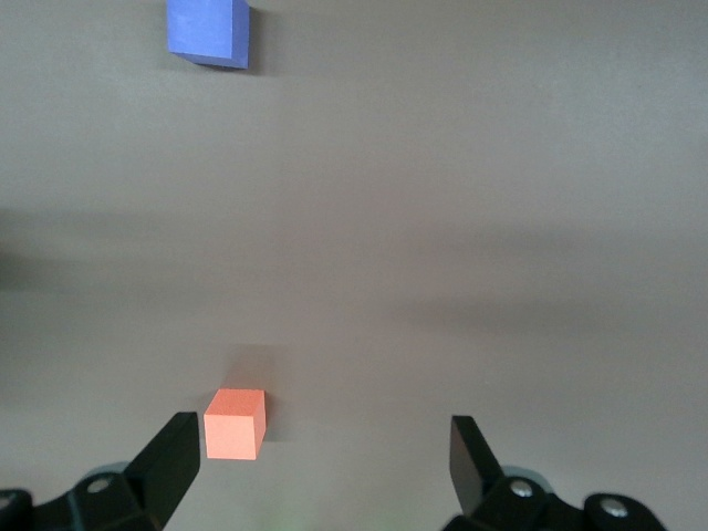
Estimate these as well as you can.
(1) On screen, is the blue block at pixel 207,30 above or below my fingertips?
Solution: Above
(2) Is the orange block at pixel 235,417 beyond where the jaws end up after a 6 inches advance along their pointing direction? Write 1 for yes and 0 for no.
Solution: 1
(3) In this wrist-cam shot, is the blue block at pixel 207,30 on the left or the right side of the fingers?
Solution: Left
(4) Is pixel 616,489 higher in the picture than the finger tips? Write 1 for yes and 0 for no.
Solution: 0
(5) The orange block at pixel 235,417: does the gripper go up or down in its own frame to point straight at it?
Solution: Down
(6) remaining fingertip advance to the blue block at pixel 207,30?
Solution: Approximately 257 millimeters
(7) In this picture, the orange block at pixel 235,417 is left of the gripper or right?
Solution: Left
